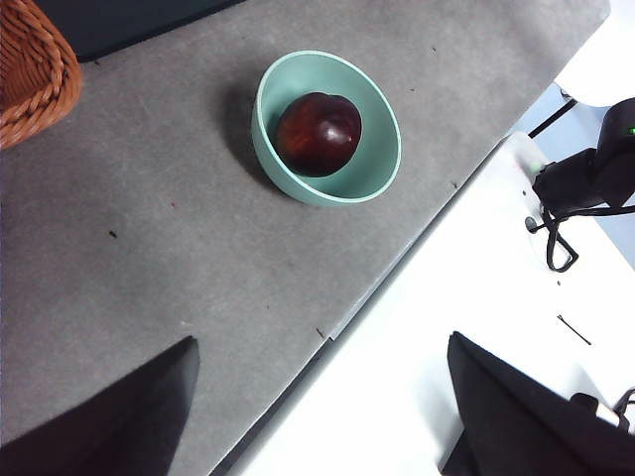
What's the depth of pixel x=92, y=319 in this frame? 10.6 inches from the camera.
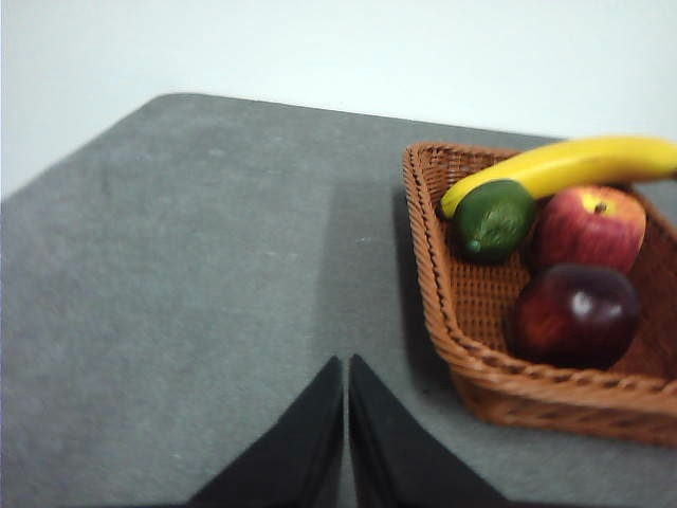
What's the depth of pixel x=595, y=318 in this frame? 9.8 inches from the camera.
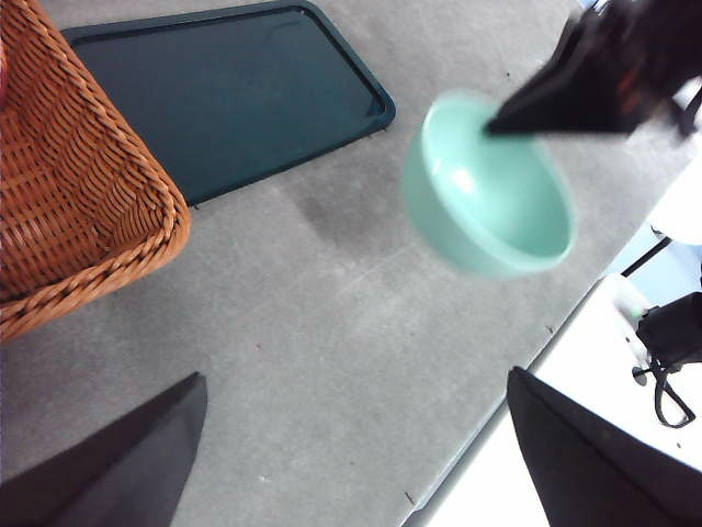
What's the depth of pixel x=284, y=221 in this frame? 15.2 inches from the camera.
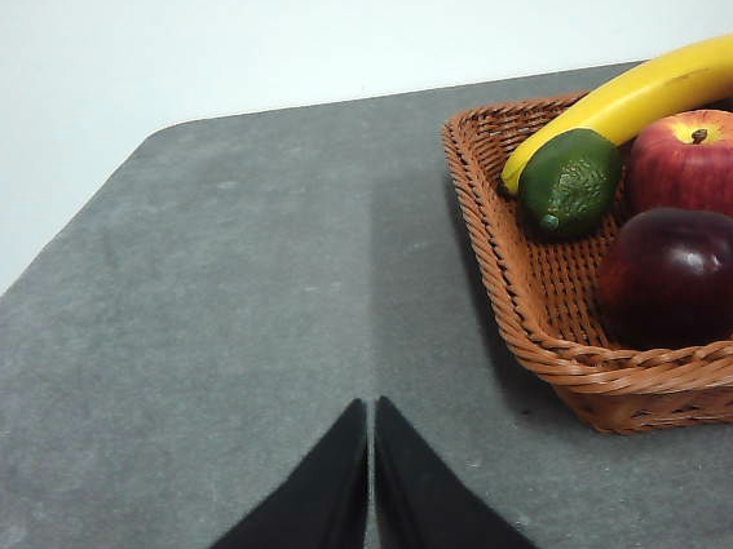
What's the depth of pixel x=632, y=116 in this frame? 15.1 inches from the camera.
